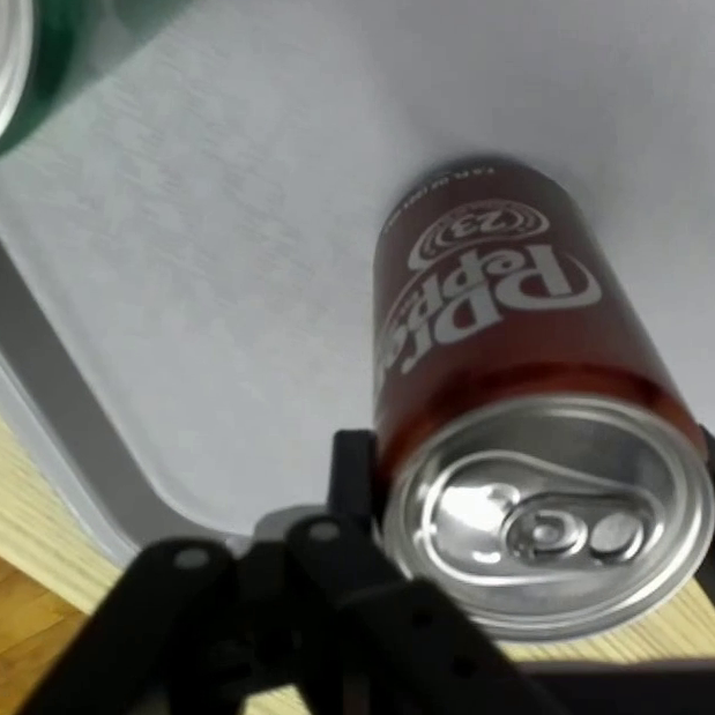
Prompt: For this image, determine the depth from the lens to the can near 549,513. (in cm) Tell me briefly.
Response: From the lens, the can near 549,513 is about 13.9cm away.

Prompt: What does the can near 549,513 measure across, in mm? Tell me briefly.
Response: The width of the can near 549,513 is 51mm.

